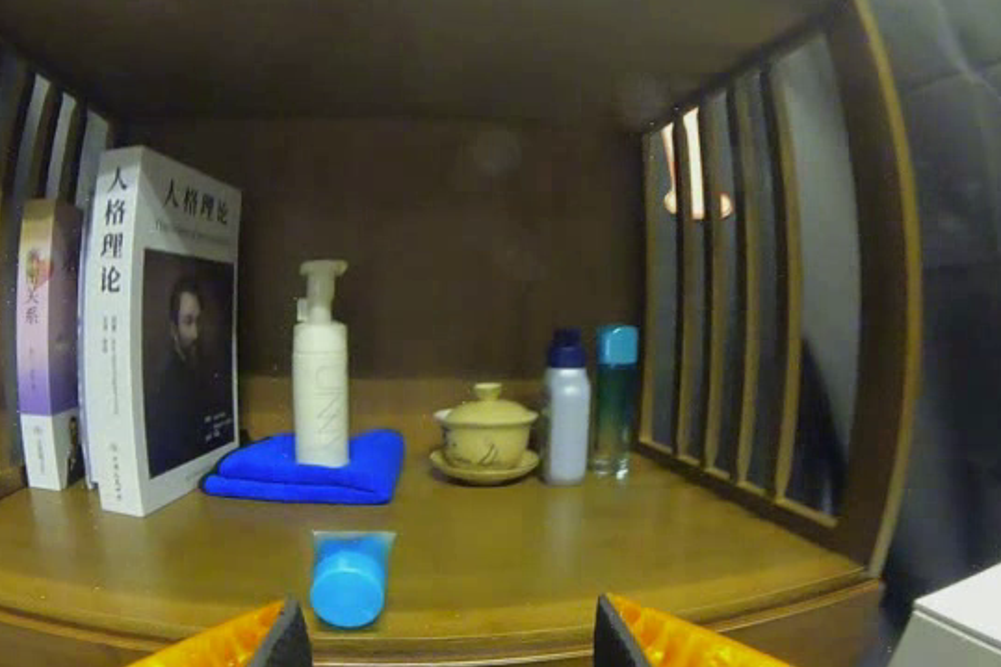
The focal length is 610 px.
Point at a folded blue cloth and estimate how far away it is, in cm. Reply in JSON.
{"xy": [307, 483], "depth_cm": 42.2}
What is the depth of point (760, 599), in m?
0.255
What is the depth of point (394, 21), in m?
0.361
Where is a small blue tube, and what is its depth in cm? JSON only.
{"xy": [351, 580], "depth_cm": 23.8}
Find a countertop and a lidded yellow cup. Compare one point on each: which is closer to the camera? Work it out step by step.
Countertop: at (526, 558), depth: about 33.0 cm
Lidded yellow cup: at (487, 431), depth: about 46.7 cm
Depths: 33.0 < 46.7
Closer to the camera: countertop
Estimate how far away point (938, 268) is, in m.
0.798
